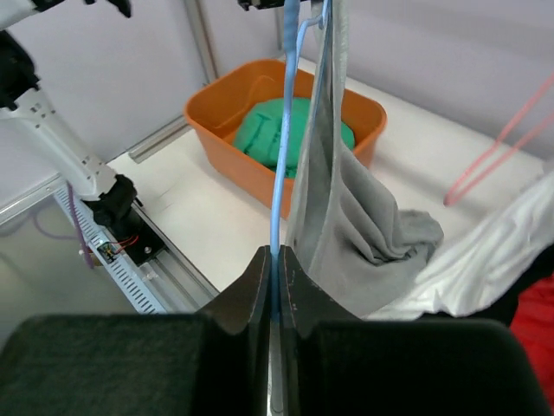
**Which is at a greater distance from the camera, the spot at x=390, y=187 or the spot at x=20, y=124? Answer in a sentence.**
I'd go with the spot at x=390, y=187.

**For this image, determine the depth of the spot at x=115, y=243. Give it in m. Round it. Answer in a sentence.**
I'd say 0.72m.

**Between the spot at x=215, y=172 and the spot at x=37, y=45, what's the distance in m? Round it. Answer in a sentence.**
I'd say 0.44m.

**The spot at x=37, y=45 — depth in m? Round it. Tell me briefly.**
Around 0.68m.

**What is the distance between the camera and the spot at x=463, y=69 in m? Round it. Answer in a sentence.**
Its depth is about 0.78m.

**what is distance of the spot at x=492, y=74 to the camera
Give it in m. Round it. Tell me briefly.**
0.74m from the camera.

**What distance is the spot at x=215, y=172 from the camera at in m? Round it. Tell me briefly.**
Maybe 0.82m.

